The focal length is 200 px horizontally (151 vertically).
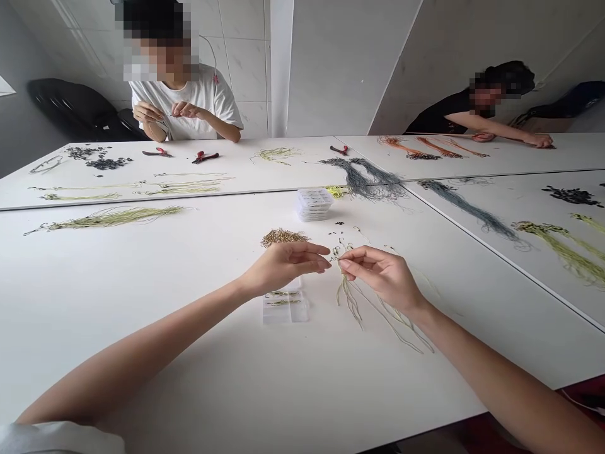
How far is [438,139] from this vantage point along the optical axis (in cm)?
114.3

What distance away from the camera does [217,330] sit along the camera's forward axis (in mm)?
281

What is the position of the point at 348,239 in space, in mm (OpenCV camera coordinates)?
(102, 38, 460)

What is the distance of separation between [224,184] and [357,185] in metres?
0.412

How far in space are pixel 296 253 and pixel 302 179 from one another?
42.1 cm

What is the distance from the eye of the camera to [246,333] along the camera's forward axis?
0.281 meters

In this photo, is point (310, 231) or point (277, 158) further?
point (277, 158)

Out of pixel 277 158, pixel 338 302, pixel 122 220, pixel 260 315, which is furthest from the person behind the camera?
pixel 277 158

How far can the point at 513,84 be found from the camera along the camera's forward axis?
110.2 centimetres

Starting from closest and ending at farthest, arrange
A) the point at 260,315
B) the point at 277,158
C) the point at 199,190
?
the point at 260,315 < the point at 199,190 < the point at 277,158

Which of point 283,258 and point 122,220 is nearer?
point 283,258

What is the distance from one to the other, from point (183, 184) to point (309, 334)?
579 mm

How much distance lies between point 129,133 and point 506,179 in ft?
6.282

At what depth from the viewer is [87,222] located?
421 mm

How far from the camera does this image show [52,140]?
0.889 metres

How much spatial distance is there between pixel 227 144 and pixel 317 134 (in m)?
0.460

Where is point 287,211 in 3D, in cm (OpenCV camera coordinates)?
(-3.8, -5.3, 49.9)

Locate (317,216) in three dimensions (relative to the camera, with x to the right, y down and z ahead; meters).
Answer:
(0.035, -0.035, 0.483)

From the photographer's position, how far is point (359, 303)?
1.120 feet

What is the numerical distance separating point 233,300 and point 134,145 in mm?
1010

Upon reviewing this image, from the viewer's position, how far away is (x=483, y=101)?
1131 millimetres

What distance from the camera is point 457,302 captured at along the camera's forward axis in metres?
0.371

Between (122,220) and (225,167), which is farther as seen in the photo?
(225,167)
